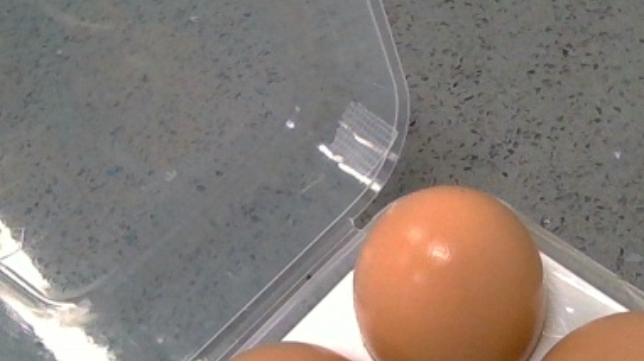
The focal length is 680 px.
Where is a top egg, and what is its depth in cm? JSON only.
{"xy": [448, 289], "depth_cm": 13.1}
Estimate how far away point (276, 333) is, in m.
0.156
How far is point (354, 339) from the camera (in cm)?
15.3
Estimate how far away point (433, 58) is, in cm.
24.3
